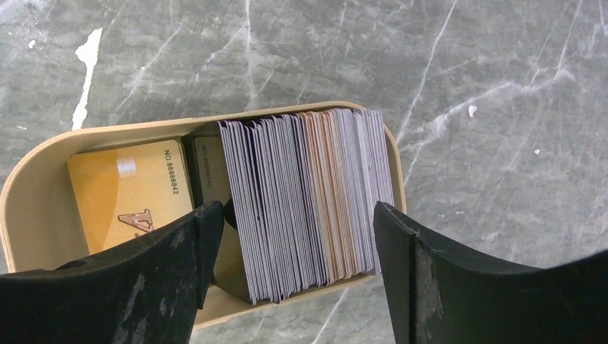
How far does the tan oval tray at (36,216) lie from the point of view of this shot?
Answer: It's 0.142 m away.
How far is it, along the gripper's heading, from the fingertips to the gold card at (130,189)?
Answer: 0.017 m ahead.
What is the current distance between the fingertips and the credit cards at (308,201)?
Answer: I'd put it at 0.006 m.
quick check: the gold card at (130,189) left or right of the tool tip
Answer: That's left.
